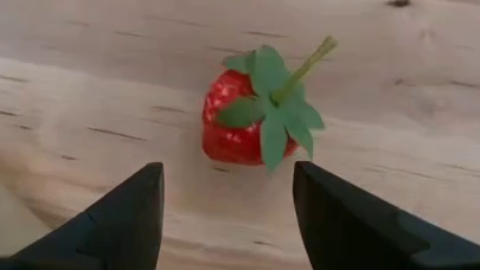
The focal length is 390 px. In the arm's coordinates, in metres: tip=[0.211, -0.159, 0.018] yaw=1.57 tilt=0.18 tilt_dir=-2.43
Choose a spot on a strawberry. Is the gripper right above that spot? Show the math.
Strawberry: at (262, 119)
Spot straight below the gripper: (235, 165)
Error right in the image ≈ 0.008 m
Error up in the image ≈ 0.015 m
Image right, in the arm's axes = (cos(yaw), sin(yaw)) = (cos(1.57), sin(1.57)) = (0.001, 1.000)
Image up, in the arm's axes = (-sin(yaw), cos(yaw)) = (-1.000, 0.001)
Move = error right * image right + error up * image up = 0.008 * (0.001, 1.000) + 0.015 * (-1.000, 0.001) = (-0.015, 0.008) m
Target = tip + move = (0.211, -0.159) + (-0.015, 0.008) = (0.196, -0.151) m
Length of the move = sqrt((-0.015)^2 + 0.008^2) = 0.017 m
Lined up (within 0.02 m)? 0.017 < 0.02, so yes
